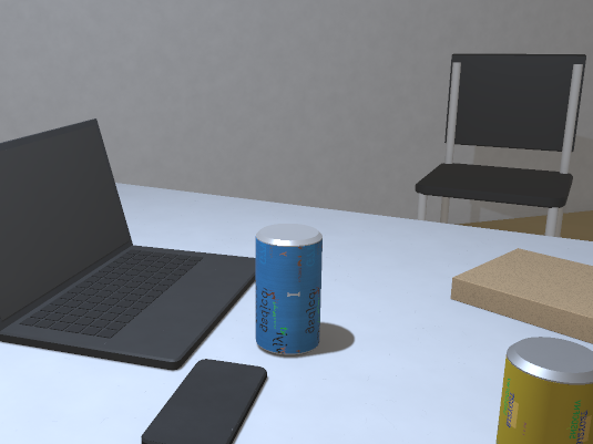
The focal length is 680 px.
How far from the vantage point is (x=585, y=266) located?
879 millimetres

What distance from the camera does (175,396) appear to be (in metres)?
0.585

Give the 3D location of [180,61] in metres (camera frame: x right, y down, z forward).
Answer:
(-0.474, -0.654, 2.730)

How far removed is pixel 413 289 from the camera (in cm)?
86.6

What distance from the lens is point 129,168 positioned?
2767 mm

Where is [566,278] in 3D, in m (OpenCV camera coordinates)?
(0.314, 0.066, 0.836)

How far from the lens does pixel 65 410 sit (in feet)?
1.874

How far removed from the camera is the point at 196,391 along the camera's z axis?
1.953ft

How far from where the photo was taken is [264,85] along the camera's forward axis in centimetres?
289.2

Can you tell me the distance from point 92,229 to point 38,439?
1.289ft

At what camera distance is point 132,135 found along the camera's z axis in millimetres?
2736

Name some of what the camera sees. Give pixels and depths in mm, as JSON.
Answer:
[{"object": "phone", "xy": [205, 411], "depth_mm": 565}, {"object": "box", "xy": [552, 292], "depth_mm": 791}, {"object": "laptop", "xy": [79, 255], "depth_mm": 843}]

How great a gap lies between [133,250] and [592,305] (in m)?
0.575
